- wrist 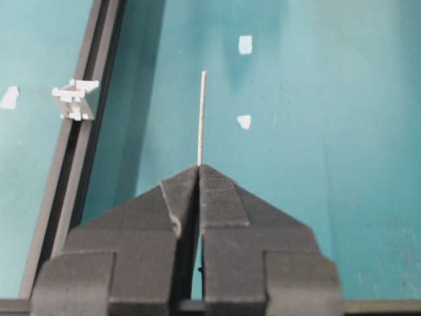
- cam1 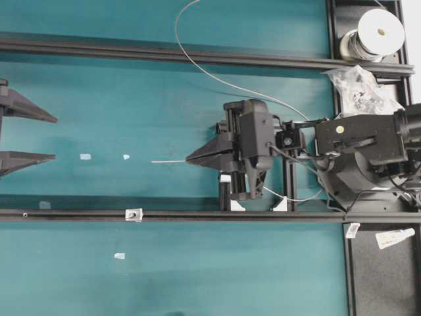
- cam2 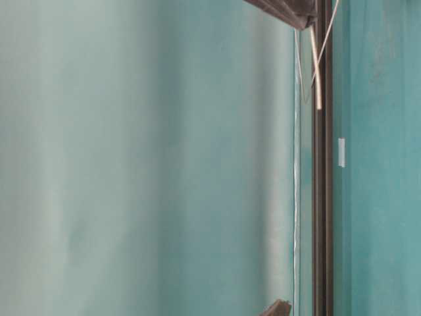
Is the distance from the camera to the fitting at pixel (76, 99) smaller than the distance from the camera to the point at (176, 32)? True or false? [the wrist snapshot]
true
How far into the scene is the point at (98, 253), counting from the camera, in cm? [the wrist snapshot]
The picture puts the point at (98, 253) at a depth of 7.5 centimeters.
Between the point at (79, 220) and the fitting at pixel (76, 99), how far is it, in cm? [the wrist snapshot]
The Euclidean distance from the fitting at pixel (76, 99) to the point at (79, 220) measures 7.4 centimeters.
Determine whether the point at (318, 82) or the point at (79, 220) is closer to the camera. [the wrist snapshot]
Of the point at (318, 82) and the point at (79, 220), the lower depth value goes to the point at (79, 220).
